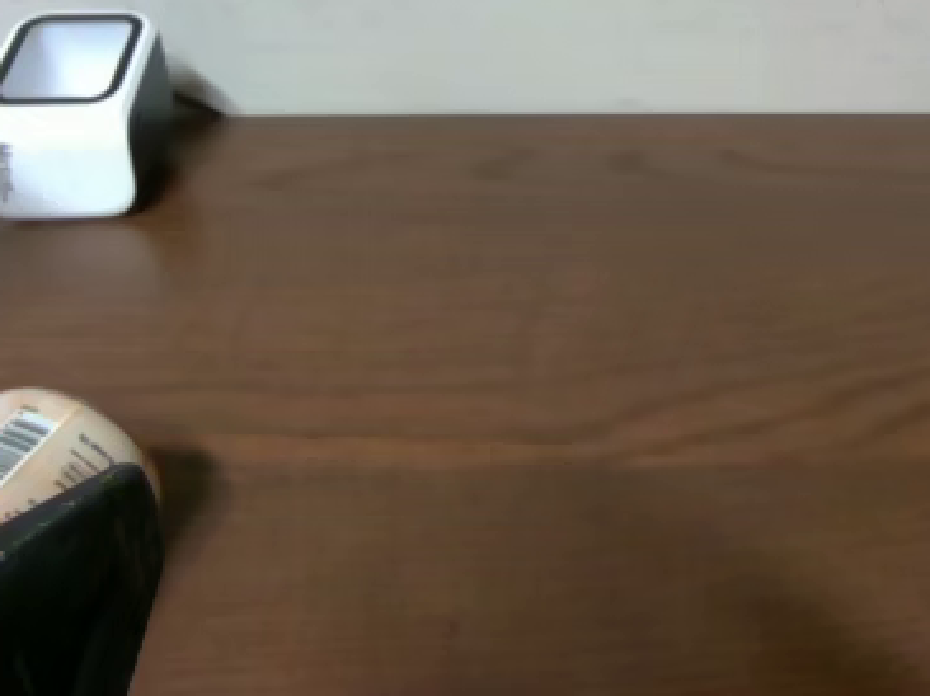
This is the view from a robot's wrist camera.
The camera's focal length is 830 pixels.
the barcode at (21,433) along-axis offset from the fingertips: 11.8 cm.
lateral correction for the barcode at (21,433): Left.
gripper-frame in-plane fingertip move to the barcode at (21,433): Left 15.7 cm, down 7.8 cm.
